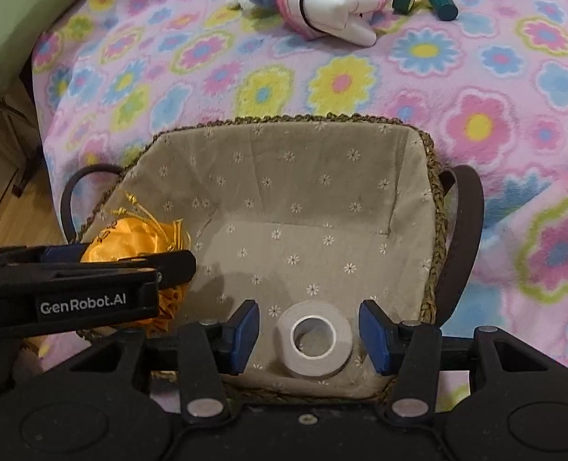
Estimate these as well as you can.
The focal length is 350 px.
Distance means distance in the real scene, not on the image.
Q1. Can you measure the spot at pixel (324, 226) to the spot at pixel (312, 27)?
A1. 17.3 centimeters

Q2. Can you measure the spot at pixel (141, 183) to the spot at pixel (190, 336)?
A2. 21.8 centimeters

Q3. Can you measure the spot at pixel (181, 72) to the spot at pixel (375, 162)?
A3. 22.8 centimeters

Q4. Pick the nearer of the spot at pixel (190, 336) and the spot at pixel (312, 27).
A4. The spot at pixel (190, 336)

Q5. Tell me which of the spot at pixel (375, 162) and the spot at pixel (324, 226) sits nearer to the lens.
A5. The spot at pixel (375, 162)

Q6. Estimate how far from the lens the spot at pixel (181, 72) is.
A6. 32.7 centimeters

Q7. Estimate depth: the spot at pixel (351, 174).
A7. 25.2 centimeters

